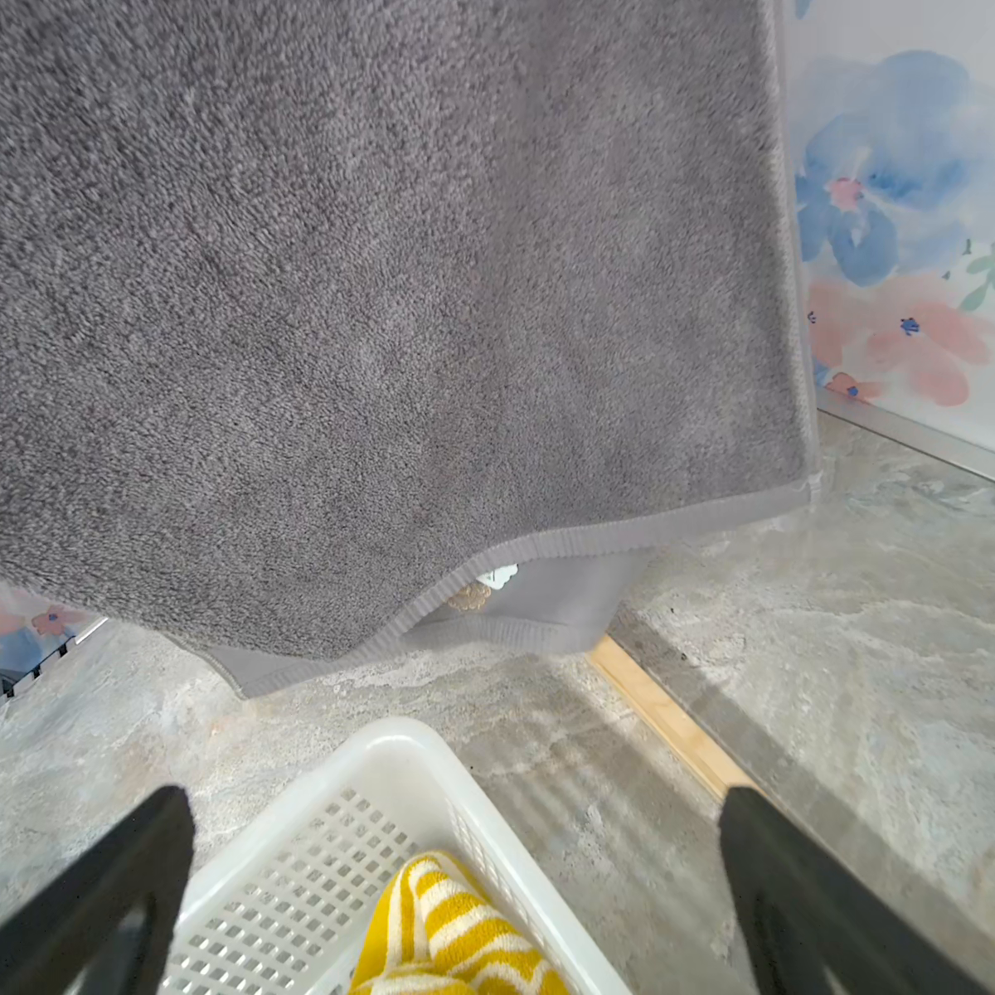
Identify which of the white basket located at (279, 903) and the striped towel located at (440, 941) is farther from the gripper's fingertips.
The white basket.
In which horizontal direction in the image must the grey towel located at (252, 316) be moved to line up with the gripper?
Right.
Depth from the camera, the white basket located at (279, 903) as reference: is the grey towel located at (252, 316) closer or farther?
Closer.
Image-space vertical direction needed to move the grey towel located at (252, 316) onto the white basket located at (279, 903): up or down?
Down.
